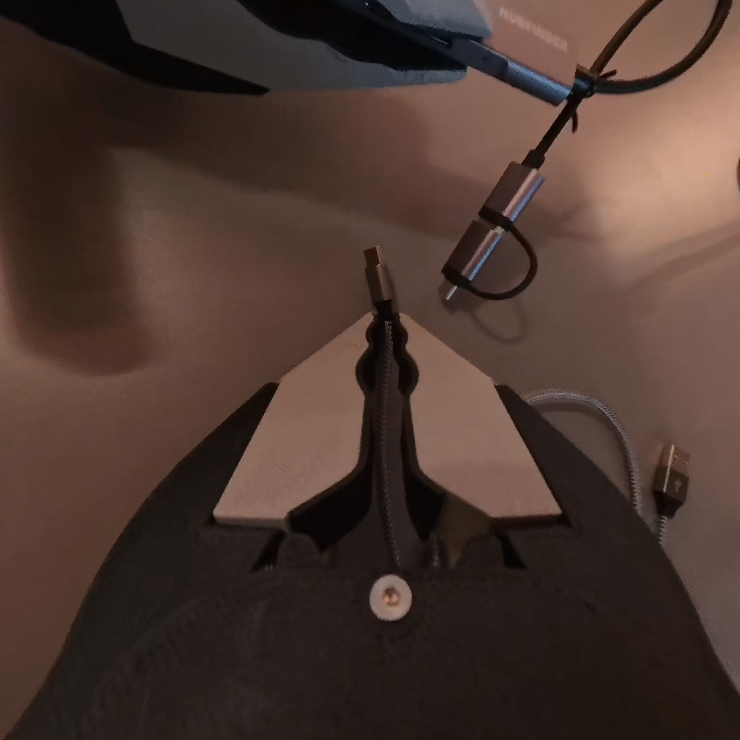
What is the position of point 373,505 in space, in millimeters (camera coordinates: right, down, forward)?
(2, 54, 149)

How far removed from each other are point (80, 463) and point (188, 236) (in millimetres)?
88

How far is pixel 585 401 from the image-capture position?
6.86 inches

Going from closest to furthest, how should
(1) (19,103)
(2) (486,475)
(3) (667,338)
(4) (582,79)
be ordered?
(2) (486,475) < (4) (582,79) < (1) (19,103) < (3) (667,338)

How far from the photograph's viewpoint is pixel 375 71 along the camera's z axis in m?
0.104

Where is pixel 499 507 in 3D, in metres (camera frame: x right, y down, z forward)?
(0.024, 0.025, 0.066)

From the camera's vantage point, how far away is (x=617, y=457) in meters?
0.176

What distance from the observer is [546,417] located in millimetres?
169

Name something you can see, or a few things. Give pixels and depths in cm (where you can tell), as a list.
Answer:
- braided grey cable [616,421]
- brownish-grey table [192,247]: 14.1 cm

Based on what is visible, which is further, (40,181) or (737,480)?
(737,480)

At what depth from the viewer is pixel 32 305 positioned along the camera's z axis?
0.129m

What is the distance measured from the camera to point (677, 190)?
198 mm

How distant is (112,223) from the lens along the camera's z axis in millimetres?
135

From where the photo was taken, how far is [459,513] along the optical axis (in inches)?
2.65

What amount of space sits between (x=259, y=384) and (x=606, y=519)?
0.388 feet

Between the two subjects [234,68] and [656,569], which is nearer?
[656,569]

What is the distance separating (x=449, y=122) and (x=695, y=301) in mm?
171

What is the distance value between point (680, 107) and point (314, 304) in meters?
0.260
